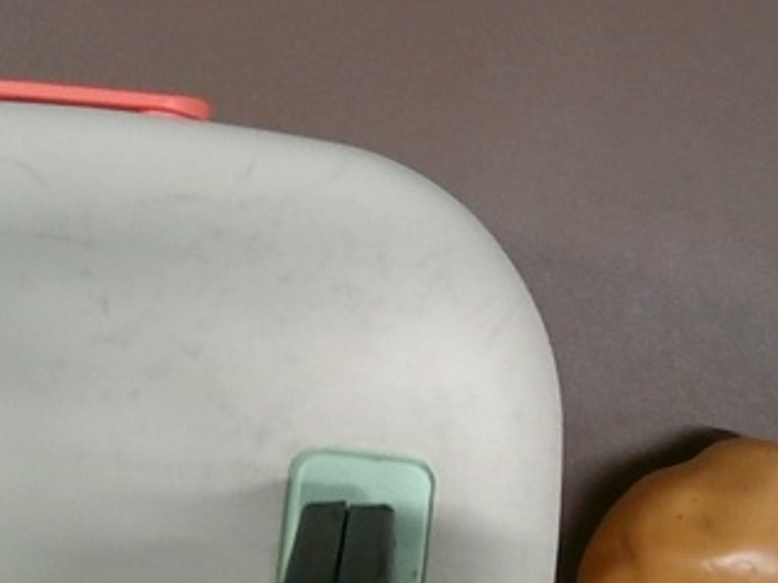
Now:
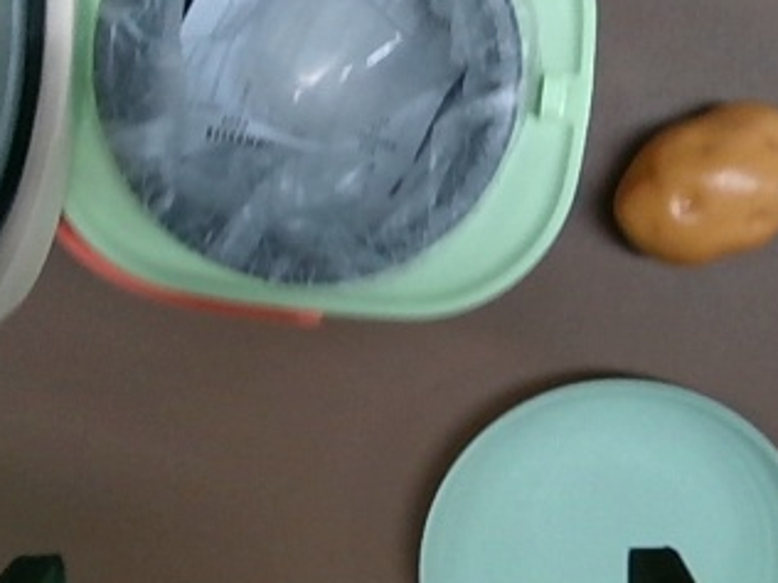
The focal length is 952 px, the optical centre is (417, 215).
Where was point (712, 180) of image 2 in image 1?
[718, 569]
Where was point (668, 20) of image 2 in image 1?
[641, 319]
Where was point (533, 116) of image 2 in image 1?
out of view
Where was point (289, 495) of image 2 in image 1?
out of view
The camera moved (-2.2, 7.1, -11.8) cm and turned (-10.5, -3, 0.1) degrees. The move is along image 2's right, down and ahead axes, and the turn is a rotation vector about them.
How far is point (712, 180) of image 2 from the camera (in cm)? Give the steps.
Same point in image 1: (718, 569)
Lens distortion: small
With the camera's turn undone = (718, 569) rotated by (10.5, 3, -0.1) degrees = (758, 385)
Disparity in y = 385 - 180 = 205 px
Pixels from centre = 385 - 215 = 170 px
Depth = (focal length * move down - pixels from centre * move ahead) / disparity = (952 * 7.1 - 170 * (-11.8)) / 205 = (6759.2 - (-2006)) / 205 = 8765.2 / 205 = 42.8 cm
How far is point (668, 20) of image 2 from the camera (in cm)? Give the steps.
Same point in image 1: (641, 319)
Lens distortion: small
With the camera's turn undone = (641, 319) rotated by (10.5, 3, -0.1) degrees = (694, 144)
Disparity in y = 144 - 20 = 124 px
Pixels from centre = 144 - 215 = -71 px
Depth = (focal length * move down - pixels from centre * move ahead) / disparity = (952 * 7.1 - (-71) * (-11.8)) / 124 = (6759.2 - 837.8) / 124 = 5921.4 / 124 = 47.8 cm
